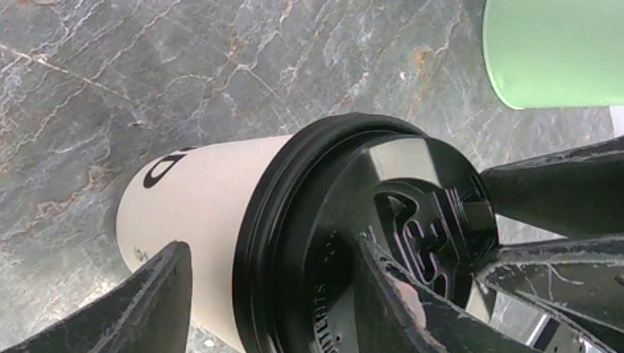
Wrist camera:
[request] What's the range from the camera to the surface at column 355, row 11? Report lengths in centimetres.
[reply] 31.6 centimetres.
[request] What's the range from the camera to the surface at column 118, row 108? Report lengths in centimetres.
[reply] 22.3 centimetres.
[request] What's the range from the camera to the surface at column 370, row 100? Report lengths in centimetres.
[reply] 32.9 centimetres.
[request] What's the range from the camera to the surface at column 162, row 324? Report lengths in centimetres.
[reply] 10.9 centimetres.
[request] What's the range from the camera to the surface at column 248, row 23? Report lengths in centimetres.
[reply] 26.6 centimetres.
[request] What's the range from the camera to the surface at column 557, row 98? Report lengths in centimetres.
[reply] 41.0 centimetres.
